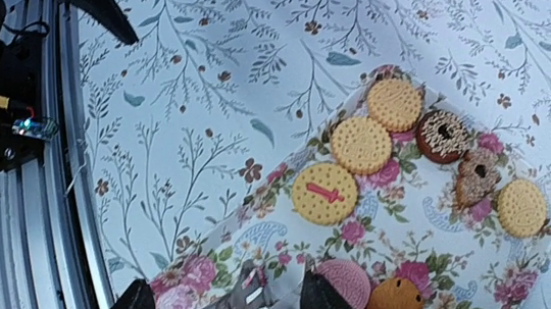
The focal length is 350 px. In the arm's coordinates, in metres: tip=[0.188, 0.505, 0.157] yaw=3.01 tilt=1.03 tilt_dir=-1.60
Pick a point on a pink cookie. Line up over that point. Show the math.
Pink cookie: pixel (345, 274)
Going straight down, the gripper lands at: (267, 301)
Gap right in the image ≈ 0.055 m
Gap up in the image ≈ 0.013 m
Image right, in the arm's axes = (cos(yaw), sin(yaw)) = (cos(3.01), sin(3.01)) = (-0.991, 0.131)
Image up, in the arm's axes = (-sin(yaw), cos(yaw)) = (-0.131, -0.991)
Move = gap right · image right + gap up · image up = 0.055 · (-0.991, 0.131) + 0.013 · (-0.131, -0.991) = (-0.056, -0.006) m
New position = tip + move = (0.188, 0.505) + (-0.056, -0.006) = (0.132, 0.499) m
Distance to move = √((-0.056)² + (-0.006)²) = 0.056 m
Already lined up (within 0.02 m)? 0.056 ≥ 0.02, so no
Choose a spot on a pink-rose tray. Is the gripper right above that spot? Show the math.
Pink-rose tray: pixel (474, 272)
Going straight down, the gripper lands at: (267, 301)
Gap right in the image ≈ 0.155 m
Gap up in the image ≈ -0.005 m (measured in the arm's xy plane; from this camera angle, the point appears above the landing spot)
Image right, in the arm's axes = (cos(yaw), sin(yaw)) = (cos(3.01), sin(3.01)) = (-0.991, 0.131)
Image up, in the arm's axes = (-sin(yaw), cos(yaw)) = (-0.131, -0.991)
Move = gap right · image right + gap up · image up = 0.155 · (-0.991, 0.131) + (-0.005) · (-0.131, -0.991) = (-0.153, 0.025) m
New position = tip + move = (0.188, 0.505) + (-0.153, 0.025) = (0.035, 0.530) m
Distance to move = √((-0.153)² + 0.025²) = 0.155 m
Lined up (within 0.02 m)? 0.155 ≥ 0.02, so no
